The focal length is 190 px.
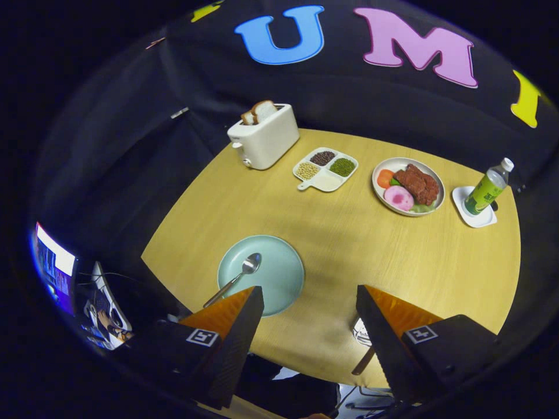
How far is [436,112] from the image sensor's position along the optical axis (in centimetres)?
36.6

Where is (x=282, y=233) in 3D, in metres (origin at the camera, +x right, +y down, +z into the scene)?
(0.007, 0.065, 0.449)

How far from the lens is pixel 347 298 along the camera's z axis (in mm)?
317

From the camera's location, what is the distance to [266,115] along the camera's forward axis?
505mm

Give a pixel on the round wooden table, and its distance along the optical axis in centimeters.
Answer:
[341, 244], 39.0 centimeters

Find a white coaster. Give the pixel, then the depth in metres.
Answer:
(474, 216), 0.291 metres

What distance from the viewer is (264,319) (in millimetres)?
337

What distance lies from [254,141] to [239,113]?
467 mm

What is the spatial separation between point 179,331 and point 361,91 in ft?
2.333

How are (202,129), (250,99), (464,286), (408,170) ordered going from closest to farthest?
1. (464,286)
2. (408,170)
3. (250,99)
4. (202,129)

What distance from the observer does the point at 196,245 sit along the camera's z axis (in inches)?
19.64

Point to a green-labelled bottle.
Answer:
(488, 187)

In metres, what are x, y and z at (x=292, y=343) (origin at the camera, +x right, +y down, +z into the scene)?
(0.012, 0.302, 0.289)

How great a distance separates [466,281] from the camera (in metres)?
0.231

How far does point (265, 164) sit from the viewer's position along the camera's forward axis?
1.913 feet

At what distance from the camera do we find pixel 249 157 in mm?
565

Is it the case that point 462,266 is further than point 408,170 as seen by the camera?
No

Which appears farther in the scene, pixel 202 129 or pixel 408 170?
pixel 202 129

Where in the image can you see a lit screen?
[55,264]

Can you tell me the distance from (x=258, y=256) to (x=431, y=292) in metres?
0.391

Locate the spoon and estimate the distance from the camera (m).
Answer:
(236, 278), 0.399 m

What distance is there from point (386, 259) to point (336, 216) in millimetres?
165

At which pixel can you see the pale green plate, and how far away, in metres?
[273,279], 0.380 metres
